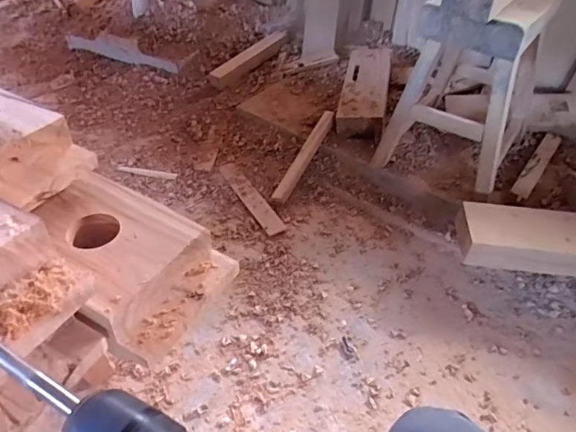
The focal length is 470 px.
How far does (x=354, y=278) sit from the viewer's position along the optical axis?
3.954 feet

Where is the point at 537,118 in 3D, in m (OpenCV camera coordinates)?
(0.789, -0.309, 1.500)

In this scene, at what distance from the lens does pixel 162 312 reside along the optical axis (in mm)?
390

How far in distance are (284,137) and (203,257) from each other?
115.6 cm

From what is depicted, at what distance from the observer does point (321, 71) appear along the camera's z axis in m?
1.790

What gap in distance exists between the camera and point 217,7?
6.971 ft

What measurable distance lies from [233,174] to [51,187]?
1074 mm

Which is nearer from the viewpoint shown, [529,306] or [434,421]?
[434,421]

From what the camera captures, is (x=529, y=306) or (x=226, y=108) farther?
(x=226, y=108)

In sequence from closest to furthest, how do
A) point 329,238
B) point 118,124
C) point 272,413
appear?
point 272,413, point 329,238, point 118,124

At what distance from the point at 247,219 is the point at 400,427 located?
0.909 metres

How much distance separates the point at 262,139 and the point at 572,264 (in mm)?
955

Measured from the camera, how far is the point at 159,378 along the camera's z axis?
3.353ft

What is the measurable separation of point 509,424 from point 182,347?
699mm

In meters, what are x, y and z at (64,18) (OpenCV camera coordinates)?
(-1.039, -0.915, 2.198)

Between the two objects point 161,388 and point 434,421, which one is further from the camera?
point 161,388

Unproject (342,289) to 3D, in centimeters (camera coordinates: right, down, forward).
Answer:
(13.7, 18.3, 118.5)

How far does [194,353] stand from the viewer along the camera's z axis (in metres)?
1.068

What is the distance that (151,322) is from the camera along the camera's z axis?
382mm

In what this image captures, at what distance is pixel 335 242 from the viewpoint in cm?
130.7

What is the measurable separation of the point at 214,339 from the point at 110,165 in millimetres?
744

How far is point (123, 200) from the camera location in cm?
44.6

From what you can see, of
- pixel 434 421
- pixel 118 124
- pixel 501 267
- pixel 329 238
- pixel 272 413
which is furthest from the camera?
pixel 118 124
